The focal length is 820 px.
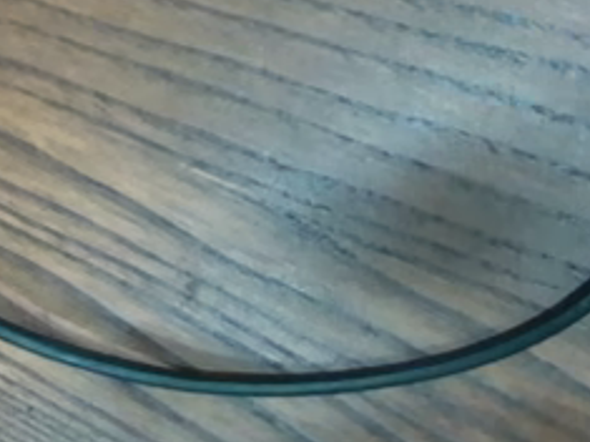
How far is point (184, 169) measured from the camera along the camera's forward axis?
0.166 meters

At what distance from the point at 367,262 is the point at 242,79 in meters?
0.045

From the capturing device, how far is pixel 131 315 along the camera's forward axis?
0.167 meters

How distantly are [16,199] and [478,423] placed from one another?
4.08 inches

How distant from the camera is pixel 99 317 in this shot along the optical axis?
168mm

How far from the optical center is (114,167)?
168mm

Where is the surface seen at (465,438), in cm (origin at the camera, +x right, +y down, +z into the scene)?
(3.1, 4.0, 15.6)

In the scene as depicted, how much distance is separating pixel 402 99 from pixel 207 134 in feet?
0.131

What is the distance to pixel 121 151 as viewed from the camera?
168 millimetres

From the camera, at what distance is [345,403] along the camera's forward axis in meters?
0.159

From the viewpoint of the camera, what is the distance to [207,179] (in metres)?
0.165

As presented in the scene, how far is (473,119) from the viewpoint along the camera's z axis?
157mm

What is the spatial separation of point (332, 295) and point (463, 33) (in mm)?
57

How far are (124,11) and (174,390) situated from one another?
0.079 meters

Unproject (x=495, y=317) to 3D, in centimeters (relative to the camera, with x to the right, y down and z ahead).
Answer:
(3.7, 1.8, 15.6)

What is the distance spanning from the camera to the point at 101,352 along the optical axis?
164mm

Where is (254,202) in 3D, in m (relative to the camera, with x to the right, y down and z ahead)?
(-0.008, -0.004, 0.163)

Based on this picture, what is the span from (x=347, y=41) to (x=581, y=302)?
0.216ft
